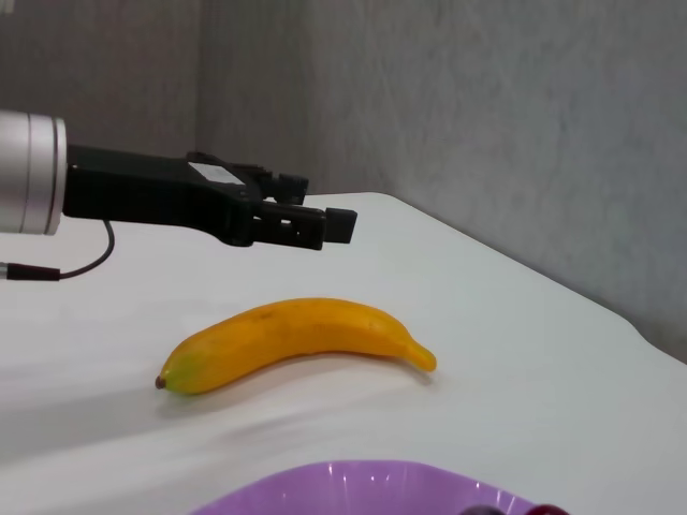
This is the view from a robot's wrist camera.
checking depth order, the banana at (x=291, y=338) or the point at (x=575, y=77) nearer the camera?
banana at (x=291, y=338)
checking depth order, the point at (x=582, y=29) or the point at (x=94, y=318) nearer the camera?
point at (x=94, y=318)
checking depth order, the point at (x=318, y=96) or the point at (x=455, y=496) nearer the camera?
point at (x=455, y=496)
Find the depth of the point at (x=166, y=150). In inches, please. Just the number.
60.9
